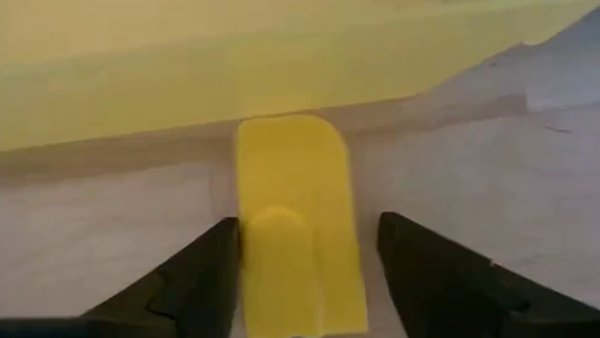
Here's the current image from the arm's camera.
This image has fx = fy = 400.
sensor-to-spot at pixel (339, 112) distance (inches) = 4.4
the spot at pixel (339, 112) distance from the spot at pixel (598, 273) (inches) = 3.0
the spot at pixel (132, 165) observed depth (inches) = 4.5
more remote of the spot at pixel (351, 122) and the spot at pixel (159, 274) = spot at pixel (351, 122)
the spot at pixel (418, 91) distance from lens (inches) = 4.2
